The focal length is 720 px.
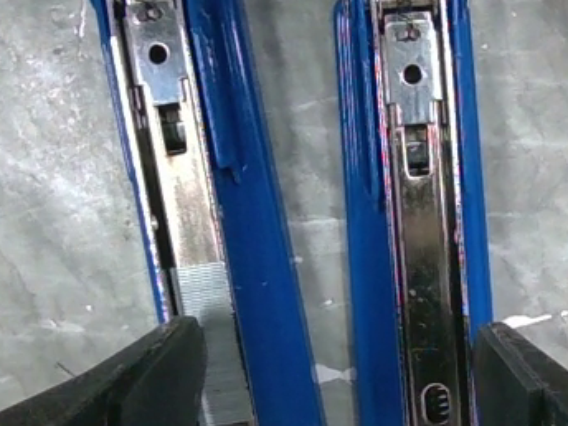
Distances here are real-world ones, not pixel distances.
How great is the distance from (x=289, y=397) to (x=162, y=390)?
0.06 meters

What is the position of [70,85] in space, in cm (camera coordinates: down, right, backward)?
(-3.1, -5.1, -18.3)

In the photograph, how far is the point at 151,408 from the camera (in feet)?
0.38

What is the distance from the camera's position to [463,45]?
152 mm

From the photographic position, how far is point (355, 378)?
0.597 ft

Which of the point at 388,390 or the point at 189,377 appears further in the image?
the point at 388,390

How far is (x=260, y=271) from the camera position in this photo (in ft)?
0.56

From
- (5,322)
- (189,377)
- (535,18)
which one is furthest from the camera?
(5,322)

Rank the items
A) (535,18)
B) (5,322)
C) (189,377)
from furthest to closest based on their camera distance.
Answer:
(5,322), (535,18), (189,377)

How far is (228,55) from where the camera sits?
6.65 inches

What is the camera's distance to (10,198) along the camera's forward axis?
0.19m

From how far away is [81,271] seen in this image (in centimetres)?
18.8

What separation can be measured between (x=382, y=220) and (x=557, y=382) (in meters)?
0.07

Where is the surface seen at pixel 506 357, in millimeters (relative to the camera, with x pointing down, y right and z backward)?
(24, 36, -113)

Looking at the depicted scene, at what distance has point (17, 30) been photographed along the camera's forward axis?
0.601ft

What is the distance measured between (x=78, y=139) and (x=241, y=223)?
0.157 feet

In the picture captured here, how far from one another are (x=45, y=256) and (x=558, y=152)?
0.431 feet

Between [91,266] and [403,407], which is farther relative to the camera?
[91,266]

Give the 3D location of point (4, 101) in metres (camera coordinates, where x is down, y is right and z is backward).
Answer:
(-0.027, -0.068, -0.185)

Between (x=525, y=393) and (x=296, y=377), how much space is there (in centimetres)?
8.6

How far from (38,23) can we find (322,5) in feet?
0.23

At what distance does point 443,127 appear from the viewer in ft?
0.49

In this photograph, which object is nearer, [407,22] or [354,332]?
[407,22]
